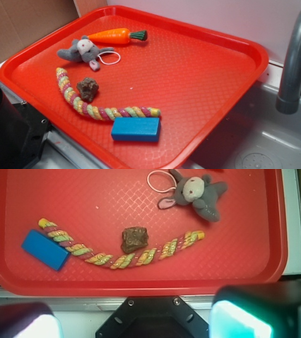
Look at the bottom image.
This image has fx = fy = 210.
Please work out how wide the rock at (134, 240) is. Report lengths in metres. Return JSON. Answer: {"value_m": 0.033}
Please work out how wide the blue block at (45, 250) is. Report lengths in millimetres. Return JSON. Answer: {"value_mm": 31}
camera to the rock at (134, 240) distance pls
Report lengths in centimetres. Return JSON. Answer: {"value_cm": 26.6}
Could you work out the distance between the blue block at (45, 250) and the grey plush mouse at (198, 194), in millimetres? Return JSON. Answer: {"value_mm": 210}
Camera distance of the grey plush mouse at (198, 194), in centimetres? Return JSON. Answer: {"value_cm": 25.8}
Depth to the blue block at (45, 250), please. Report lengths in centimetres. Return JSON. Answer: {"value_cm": 27.3}
